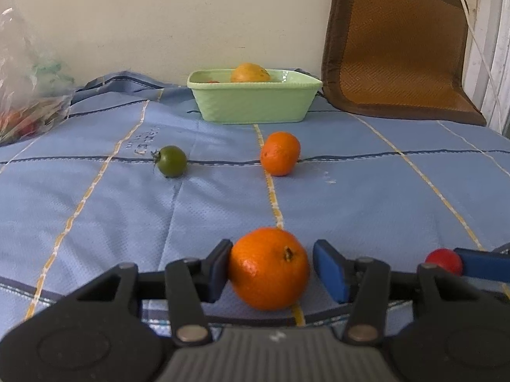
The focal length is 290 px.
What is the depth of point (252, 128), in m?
0.339
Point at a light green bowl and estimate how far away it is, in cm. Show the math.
Position in the image: (284, 99)
Opposite edges: (194, 96), (313, 97)
Apparent span = √((313 − 194)² + (97 − 96)²) = 119 px
Real span ≈ 14.6 cm
Depth = focal length × real span ÷ apparent span = 290 × 14.6 ÷ 119 = 35.6 cm
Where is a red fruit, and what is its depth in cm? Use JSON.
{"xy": [441, 256], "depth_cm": 15.0}
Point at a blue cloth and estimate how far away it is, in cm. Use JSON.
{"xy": [81, 201], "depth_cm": 19.4}
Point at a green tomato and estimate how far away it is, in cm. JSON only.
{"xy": [172, 160], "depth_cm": 22.4}
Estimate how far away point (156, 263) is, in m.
0.155
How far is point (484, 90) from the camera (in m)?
0.564
